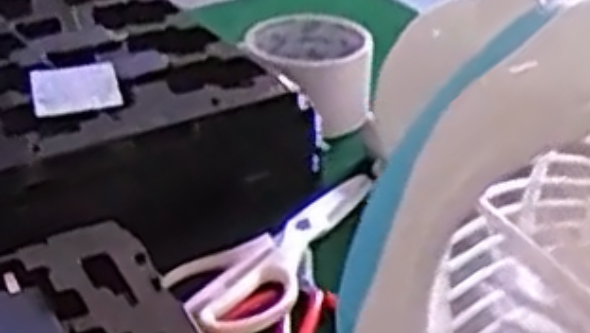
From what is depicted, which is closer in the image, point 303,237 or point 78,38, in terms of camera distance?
point 303,237

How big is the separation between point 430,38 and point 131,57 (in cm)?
38.0

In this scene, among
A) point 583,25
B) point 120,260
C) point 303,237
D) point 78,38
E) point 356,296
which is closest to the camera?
point 583,25

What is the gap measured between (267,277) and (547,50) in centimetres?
30.1

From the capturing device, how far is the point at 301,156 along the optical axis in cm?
70.9

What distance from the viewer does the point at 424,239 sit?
0.39m

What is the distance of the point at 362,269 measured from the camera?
41.5cm

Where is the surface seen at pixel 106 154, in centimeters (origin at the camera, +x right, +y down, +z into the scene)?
(-10.2, -0.7, 62.9)

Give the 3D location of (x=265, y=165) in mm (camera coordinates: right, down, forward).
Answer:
(-18, -1, 702)

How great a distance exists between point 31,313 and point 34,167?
0.10 m

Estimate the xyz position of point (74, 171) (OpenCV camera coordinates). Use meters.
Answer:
(-0.120, 0.002, 0.627)

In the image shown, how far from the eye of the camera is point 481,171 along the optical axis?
0.37 meters

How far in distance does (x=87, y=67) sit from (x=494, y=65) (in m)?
0.38

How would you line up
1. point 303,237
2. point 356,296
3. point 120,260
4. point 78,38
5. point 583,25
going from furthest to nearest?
point 78,38 > point 303,237 > point 120,260 > point 356,296 > point 583,25

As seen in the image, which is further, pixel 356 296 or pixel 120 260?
pixel 120 260

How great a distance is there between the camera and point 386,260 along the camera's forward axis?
40.0 centimetres

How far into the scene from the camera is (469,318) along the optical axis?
0.44m

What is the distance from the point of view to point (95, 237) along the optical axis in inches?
22.42

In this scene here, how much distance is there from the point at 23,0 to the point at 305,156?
0.819 ft

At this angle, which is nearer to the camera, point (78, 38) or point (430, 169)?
point (430, 169)

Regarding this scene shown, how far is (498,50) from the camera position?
36.4 centimetres

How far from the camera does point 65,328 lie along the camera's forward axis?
0.52m

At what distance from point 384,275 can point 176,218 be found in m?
0.31
